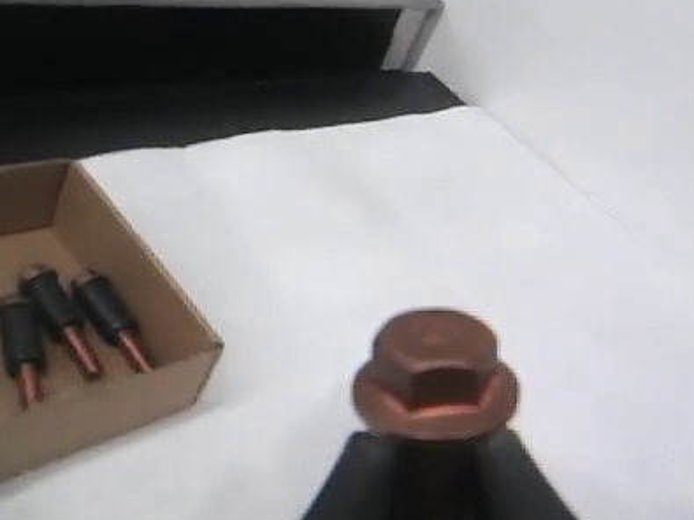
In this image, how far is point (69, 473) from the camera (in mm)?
416

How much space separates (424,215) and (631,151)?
0.224 metres

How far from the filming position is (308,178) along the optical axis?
67.0 cm

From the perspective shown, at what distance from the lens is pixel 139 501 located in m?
0.418

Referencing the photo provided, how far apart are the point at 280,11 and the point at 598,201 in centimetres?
33.9

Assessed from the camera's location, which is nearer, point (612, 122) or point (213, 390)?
point (213, 390)

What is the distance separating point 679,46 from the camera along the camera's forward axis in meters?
0.719

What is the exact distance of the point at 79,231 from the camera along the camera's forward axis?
509 mm

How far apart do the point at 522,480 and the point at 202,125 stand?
0.603 meters

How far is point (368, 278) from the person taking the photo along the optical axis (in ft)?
1.990

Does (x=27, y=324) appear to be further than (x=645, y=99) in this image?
No

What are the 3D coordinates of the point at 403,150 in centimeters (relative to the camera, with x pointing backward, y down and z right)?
(-75.9, -9.7, 4.9)

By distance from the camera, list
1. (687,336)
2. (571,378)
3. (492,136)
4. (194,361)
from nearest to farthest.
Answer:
(194,361) → (571,378) → (687,336) → (492,136)

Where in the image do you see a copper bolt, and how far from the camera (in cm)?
(434,382), 9.7 cm

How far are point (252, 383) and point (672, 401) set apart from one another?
32.9 centimetres

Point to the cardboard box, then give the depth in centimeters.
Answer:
[53,436], 39.9 centimeters

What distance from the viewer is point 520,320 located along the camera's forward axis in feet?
2.094

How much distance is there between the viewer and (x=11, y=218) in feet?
1.657

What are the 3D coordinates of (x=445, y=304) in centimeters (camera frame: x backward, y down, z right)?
(-61.8, 3.2, 7.1)
